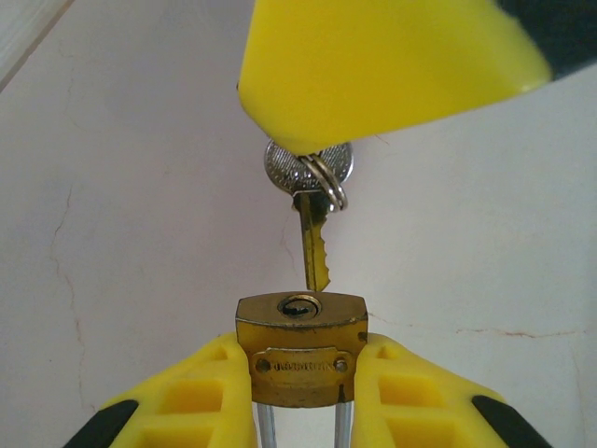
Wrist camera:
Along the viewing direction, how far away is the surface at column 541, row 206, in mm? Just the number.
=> 213
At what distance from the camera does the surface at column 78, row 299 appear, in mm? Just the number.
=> 279
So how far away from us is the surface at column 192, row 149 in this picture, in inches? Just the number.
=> 12.4
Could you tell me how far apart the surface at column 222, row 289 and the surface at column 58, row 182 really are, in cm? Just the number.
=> 22.0
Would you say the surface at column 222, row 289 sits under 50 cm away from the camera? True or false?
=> True
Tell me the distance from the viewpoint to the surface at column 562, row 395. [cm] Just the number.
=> 17.3
